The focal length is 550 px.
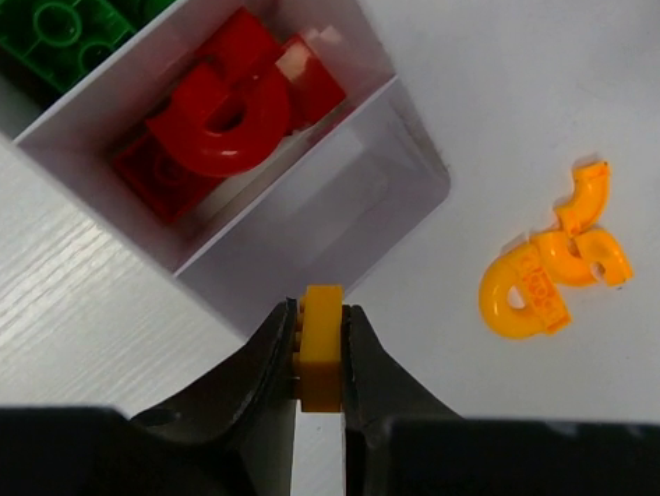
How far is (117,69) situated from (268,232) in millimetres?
125

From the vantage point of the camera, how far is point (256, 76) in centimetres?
19.5

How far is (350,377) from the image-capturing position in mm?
92

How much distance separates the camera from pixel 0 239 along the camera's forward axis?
235 mm

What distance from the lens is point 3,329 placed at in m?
0.240

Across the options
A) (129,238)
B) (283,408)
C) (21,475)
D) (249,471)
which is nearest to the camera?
(21,475)

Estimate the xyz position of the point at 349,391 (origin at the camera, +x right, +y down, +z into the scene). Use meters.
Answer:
(0.003, 0.023, 0.088)

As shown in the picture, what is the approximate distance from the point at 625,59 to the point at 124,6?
245mm

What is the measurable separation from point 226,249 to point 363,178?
2.84 inches

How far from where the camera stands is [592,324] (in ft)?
0.980

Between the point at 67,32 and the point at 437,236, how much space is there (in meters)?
0.181

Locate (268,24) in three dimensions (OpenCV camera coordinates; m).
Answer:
(-0.024, -0.089, 0.218)

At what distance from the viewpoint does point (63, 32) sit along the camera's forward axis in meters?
0.173

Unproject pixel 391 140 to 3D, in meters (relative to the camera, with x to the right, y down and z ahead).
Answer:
(0.024, -0.043, 0.216)

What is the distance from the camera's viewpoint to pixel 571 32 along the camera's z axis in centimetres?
27.4

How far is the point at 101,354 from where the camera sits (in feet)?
0.820

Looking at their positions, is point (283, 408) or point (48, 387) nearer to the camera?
point (283, 408)

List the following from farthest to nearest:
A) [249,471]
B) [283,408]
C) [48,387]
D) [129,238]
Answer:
1. [48,387]
2. [129,238]
3. [283,408]
4. [249,471]

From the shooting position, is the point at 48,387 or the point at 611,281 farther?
the point at 611,281

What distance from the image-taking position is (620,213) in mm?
293

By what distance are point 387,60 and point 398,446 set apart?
14.6cm

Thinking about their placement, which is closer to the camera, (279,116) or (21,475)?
(21,475)

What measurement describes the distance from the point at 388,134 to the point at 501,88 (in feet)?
0.303
